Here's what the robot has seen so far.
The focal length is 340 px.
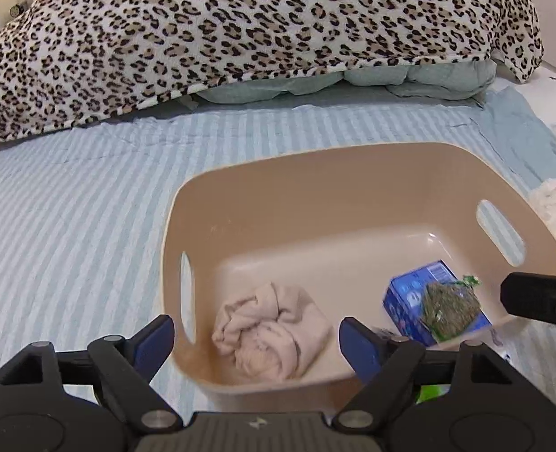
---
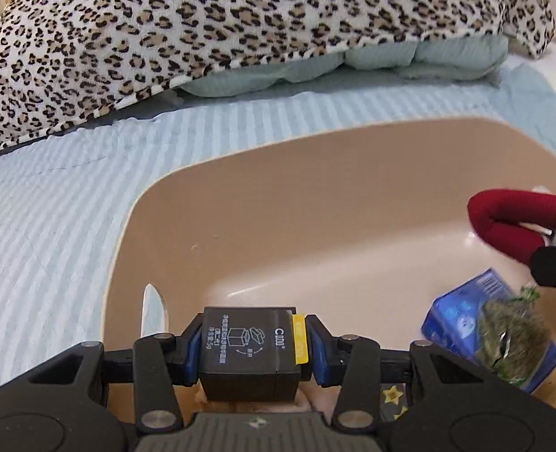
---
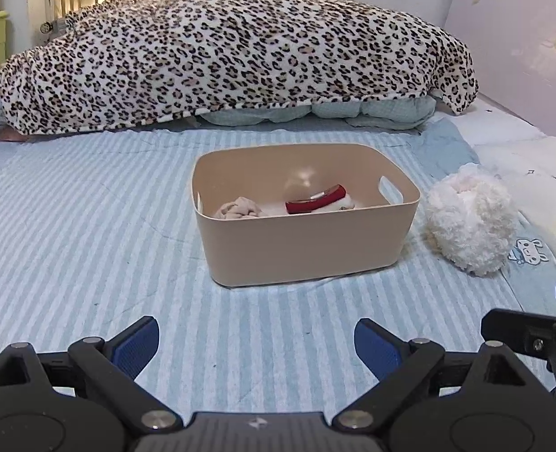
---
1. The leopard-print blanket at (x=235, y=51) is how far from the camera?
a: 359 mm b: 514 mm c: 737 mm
c
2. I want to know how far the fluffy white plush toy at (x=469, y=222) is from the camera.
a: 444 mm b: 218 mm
a
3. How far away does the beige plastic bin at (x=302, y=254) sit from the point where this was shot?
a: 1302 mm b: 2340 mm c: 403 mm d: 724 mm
c
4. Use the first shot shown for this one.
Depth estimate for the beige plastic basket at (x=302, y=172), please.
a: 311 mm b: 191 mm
a
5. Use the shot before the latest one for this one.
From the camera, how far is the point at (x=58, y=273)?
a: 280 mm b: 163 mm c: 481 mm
a
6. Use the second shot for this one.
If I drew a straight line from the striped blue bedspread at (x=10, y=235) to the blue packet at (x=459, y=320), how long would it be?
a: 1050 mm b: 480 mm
b
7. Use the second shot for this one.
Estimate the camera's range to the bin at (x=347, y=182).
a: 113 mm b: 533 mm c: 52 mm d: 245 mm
d
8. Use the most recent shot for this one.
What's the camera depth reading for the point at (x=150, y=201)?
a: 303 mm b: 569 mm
b
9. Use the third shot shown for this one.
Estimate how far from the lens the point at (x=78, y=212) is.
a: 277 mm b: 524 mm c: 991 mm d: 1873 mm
b
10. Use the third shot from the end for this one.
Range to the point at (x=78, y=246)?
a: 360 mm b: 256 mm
a
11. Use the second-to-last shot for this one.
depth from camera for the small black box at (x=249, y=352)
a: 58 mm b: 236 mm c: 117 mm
c
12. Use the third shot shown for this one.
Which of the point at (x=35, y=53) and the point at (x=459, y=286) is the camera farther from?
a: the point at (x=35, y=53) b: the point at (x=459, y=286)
a
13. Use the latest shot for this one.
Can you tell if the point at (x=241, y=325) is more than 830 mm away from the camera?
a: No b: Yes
a
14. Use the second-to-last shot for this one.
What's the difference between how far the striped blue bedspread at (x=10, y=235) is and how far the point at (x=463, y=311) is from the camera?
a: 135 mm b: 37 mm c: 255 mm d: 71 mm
a
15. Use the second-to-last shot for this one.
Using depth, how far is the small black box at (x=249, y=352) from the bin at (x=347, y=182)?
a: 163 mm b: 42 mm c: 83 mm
a
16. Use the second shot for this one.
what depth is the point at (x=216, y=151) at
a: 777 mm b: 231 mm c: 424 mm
c
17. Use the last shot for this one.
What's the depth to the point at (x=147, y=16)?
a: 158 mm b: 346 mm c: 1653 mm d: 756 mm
d
